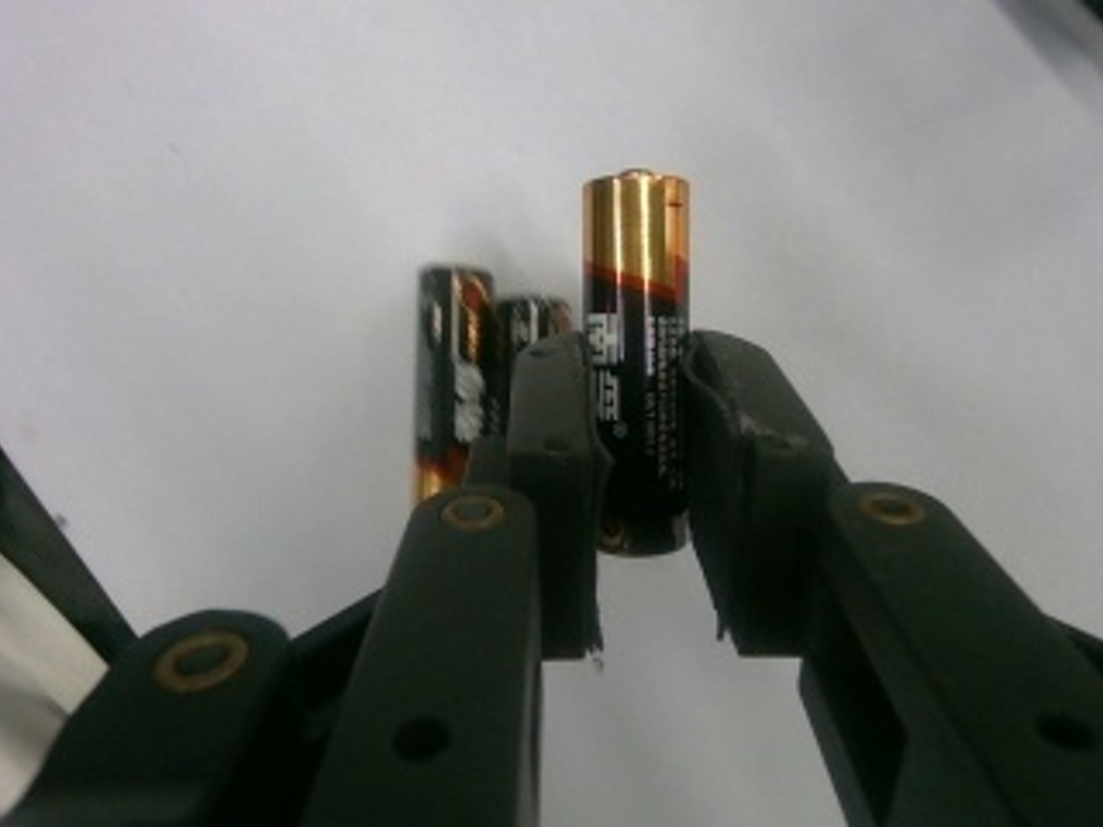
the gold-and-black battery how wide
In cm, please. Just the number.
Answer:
1.2
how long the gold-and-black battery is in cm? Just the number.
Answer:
4.8
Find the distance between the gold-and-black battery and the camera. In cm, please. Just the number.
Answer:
9.1
